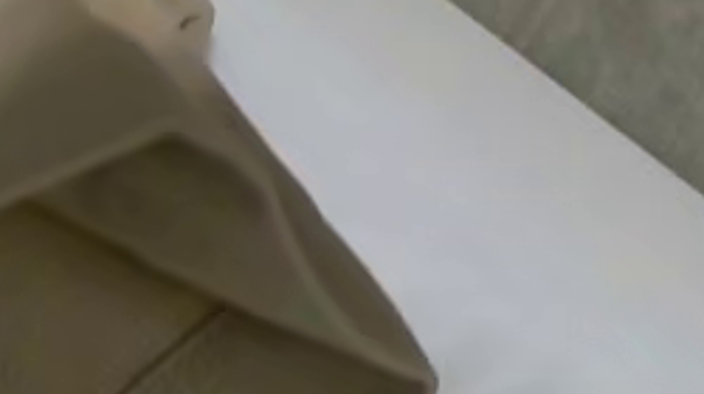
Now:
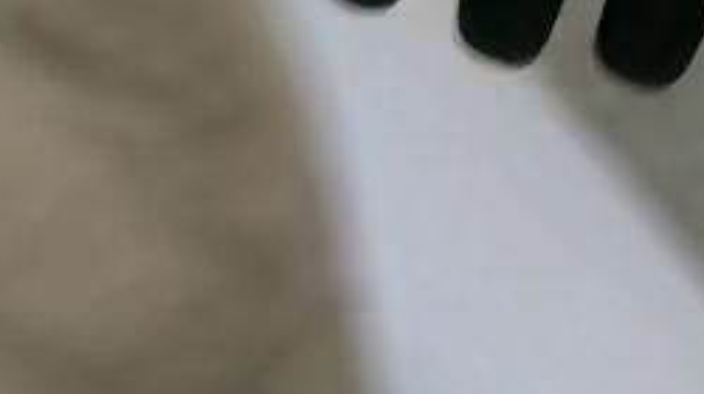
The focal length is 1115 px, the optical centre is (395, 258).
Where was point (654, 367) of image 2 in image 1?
[679, 285]
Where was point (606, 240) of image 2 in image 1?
[594, 178]
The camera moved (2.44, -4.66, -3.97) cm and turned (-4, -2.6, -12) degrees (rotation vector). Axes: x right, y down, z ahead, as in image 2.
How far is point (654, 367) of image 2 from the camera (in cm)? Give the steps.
In image 1: (679, 285)
Lens distortion: small
With the camera's turn undone = (679, 285) rotated by (4, 2.6, 12) degrees = (729, 272)
Parallax in y = 272 − 367 = -95 px
Pixels from centre = 272 − 258 = 14 px
Depth = (focal length × move down − pixels from centre × move ahead) ÷ parallax = (1115 × (-4.66) − 14 × (-3.97)) ÷ (-95) = (-5195.9 − (-55.58)) ÷ (-95) = -5140.32 ÷ (-95) = 54.1 cm
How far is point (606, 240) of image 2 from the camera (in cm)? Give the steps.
In image 1: (594, 178)
Lens distortion: small
With the camera's turn undone = (594, 178) rotated by (4, 2.6, 12) degrees = (668, 148)
Parallax in y = 148 − 240 = -92 px
Pixels from centre = 148 − 258 = -110 px
Depth = (focal length × move down − pixels from centre × move ahead) ÷ parallax = (1115 × (-4.66) − (-110) × (-3.97)) ÷ (-92) = (-5195.9 − 436.7) ÷ (-92) = -5632.6 ÷ (-92) = 61.2 cm
